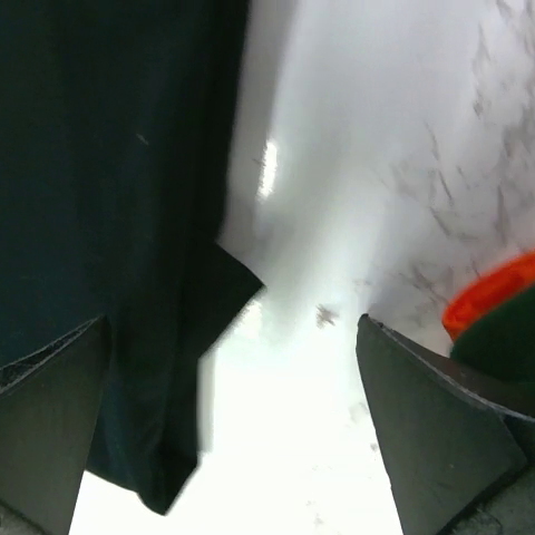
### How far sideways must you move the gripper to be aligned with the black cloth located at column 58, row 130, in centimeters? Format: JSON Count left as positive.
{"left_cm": 6.3}

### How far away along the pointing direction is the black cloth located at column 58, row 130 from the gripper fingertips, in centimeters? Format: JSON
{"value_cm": 5.9}

